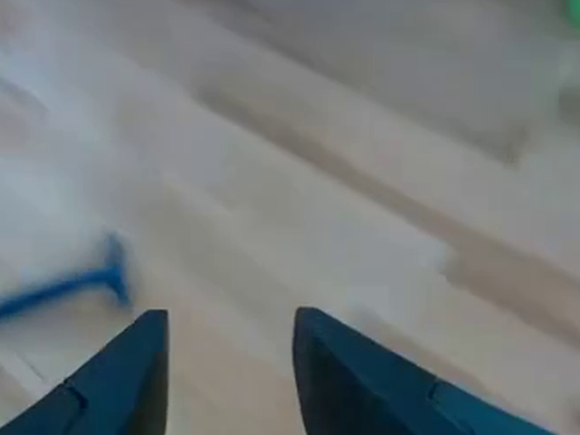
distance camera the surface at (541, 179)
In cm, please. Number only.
26.4
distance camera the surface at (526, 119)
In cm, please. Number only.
27.2
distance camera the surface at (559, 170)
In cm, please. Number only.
26.4
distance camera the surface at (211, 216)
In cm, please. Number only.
28.8
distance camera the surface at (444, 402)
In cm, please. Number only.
7.2
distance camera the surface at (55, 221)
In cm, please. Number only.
30.4
